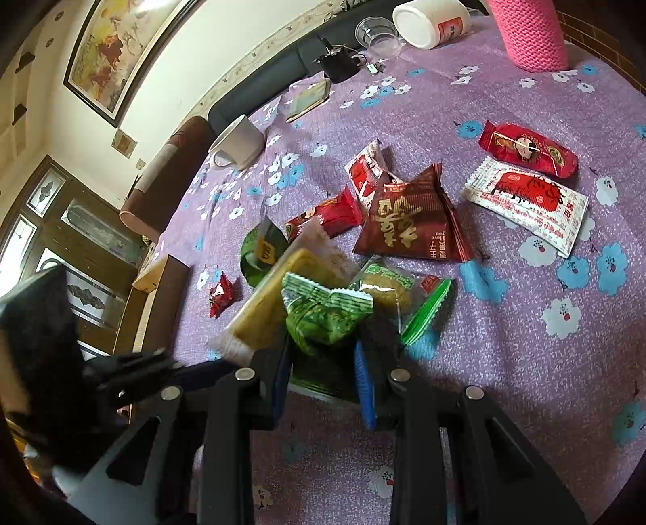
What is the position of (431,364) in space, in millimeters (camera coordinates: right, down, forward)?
(49, 43, 95)

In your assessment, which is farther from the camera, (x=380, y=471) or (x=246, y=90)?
(x=246, y=90)

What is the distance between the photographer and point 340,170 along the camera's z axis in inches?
7.94

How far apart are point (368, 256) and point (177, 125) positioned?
2.233m

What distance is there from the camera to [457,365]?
0.088 m

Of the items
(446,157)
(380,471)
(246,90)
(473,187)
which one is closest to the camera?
(380,471)

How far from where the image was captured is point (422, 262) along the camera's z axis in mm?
121

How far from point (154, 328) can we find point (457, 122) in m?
0.366

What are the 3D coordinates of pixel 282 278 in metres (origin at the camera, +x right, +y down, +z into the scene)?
(-0.019, 0.006, 0.124)

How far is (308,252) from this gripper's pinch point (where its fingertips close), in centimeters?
4.4

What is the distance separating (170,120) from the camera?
1.529 meters

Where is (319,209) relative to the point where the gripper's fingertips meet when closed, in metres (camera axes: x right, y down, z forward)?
(-0.002, -0.076, 0.044)

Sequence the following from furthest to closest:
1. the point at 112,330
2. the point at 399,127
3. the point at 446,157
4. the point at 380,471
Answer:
the point at 112,330 > the point at 399,127 > the point at 446,157 > the point at 380,471

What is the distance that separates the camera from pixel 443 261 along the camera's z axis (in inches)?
4.47

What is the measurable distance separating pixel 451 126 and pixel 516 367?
169mm

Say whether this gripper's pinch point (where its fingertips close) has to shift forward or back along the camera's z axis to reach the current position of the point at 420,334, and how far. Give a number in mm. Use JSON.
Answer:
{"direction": "back", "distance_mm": 28}

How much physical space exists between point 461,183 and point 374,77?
0.861 ft

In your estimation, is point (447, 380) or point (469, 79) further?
point (469, 79)

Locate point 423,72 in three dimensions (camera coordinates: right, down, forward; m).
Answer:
(0.122, -0.231, 0.210)

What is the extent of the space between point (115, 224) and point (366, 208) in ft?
11.791

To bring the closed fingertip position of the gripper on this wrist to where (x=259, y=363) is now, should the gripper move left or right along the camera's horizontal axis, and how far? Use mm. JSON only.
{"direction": "left", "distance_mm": 24}

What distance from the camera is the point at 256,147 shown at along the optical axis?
0.345m

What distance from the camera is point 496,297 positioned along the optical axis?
0.294 feet

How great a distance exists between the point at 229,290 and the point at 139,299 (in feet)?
1.061

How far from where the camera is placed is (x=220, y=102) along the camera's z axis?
4.296ft

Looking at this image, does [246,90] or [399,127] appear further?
[246,90]

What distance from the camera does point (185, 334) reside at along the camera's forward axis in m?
0.237
